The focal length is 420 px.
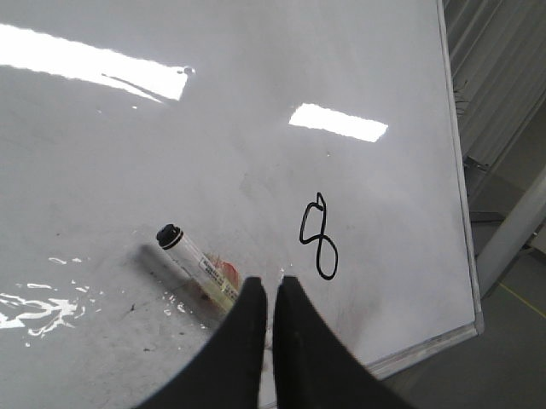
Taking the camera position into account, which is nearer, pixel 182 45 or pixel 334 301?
pixel 182 45

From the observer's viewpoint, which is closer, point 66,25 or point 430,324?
point 66,25

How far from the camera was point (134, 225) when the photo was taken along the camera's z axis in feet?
0.858

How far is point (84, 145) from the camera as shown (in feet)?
0.801

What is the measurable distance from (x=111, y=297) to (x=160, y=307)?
0.033 meters

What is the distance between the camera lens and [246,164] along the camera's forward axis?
33.8 cm

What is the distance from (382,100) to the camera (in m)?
0.520

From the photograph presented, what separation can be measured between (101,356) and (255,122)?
8.03 inches

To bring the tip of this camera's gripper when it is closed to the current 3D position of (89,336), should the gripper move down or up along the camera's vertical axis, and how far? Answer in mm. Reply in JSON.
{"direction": "down", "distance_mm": 50}

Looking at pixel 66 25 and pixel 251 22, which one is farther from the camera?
pixel 251 22

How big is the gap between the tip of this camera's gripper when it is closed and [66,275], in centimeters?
16.0

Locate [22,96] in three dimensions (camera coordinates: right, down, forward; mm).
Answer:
(-132, -48, 223)

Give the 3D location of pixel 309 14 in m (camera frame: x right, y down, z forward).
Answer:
(0.036, -0.175, 0.427)

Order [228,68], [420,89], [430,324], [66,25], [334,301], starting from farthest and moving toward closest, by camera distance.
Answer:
[420,89], [430,324], [334,301], [228,68], [66,25]

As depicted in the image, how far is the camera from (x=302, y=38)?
1.357 ft

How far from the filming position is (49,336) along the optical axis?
0.721 feet

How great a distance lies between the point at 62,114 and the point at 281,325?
20.1 cm

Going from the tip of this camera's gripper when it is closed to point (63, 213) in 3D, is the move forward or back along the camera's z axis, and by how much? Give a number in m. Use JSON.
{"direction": "forward", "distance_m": 0.116}

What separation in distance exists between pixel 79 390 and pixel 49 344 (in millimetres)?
31

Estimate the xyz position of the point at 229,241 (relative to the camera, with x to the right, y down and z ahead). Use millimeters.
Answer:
(-33, 41, 315)

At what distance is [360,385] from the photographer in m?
0.067

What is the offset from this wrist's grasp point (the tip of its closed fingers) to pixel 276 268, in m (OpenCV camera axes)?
(0.003, 0.035, 0.233)

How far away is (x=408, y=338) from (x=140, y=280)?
35.5 cm

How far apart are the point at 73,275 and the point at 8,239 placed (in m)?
0.038

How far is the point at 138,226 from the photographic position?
0.263 m

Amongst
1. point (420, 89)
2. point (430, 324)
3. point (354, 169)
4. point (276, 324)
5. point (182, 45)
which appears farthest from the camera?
point (420, 89)

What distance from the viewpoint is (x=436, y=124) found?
2.062ft
